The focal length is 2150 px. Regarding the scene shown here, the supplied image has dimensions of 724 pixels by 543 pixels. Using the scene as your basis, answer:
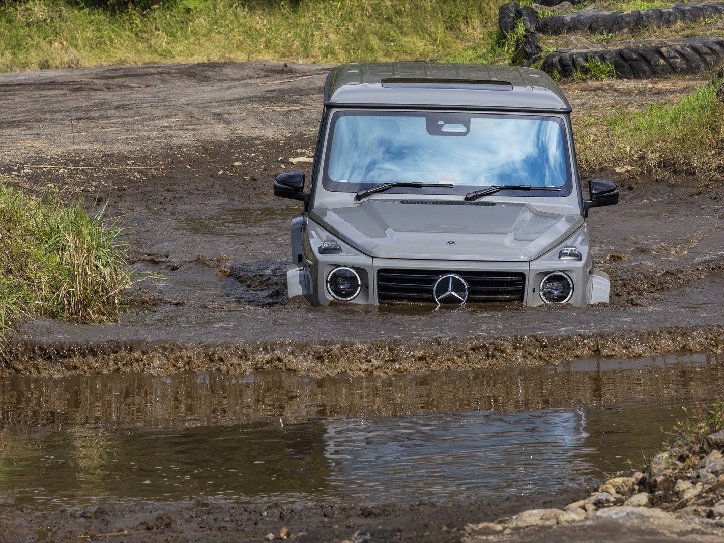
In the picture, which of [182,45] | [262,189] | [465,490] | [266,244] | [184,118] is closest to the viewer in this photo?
[465,490]

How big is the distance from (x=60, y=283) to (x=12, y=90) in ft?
81.8

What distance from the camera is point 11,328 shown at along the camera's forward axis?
12.2m

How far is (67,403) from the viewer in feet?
35.2

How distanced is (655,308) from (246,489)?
6202 mm

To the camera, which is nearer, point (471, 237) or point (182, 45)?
point (471, 237)

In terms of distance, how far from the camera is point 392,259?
1145cm

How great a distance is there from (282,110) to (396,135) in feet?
70.8

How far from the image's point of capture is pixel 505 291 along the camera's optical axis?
11603mm

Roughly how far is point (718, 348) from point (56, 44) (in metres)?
37.8

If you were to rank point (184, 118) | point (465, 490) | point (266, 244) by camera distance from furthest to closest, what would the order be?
1. point (184, 118)
2. point (266, 244)
3. point (465, 490)

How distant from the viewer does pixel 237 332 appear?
39.5ft

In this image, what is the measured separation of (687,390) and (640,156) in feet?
52.9

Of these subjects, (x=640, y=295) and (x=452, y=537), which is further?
(x=640, y=295)

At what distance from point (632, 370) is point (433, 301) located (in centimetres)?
120

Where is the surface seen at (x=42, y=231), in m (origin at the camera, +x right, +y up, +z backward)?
(-2.24, 0.28, -15.05)

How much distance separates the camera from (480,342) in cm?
1100

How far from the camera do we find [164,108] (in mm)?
35055

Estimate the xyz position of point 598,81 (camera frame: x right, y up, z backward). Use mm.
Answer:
(3741, 3009, -34040)

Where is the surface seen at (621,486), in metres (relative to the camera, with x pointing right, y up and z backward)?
(0.86, -0.71, -7.12)

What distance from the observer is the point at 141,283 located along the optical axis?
17.2 meters

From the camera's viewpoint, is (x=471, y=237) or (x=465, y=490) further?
(x=471, y=237)

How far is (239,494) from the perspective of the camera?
7581 mm
